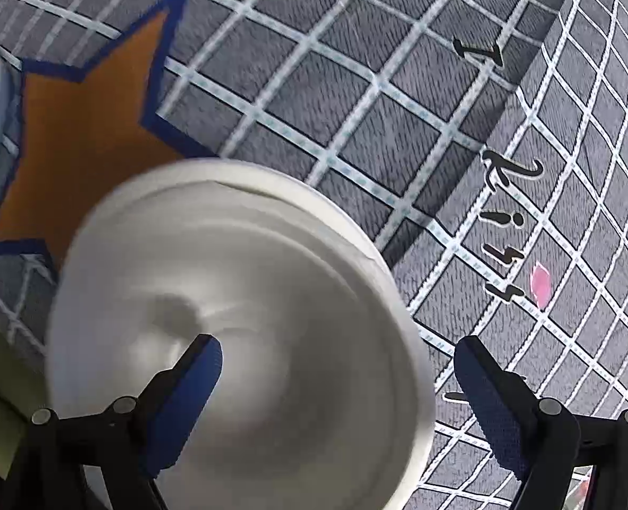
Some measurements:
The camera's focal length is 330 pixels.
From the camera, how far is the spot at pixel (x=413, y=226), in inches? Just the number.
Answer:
6
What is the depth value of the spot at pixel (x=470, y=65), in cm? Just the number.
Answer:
14
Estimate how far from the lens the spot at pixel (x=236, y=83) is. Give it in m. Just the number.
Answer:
0.14
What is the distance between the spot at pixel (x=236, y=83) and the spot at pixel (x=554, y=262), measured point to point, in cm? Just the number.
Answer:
21
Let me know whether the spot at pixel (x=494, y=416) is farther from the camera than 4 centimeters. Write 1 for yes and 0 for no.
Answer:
1
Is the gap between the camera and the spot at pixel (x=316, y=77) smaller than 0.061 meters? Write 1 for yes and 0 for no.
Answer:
0
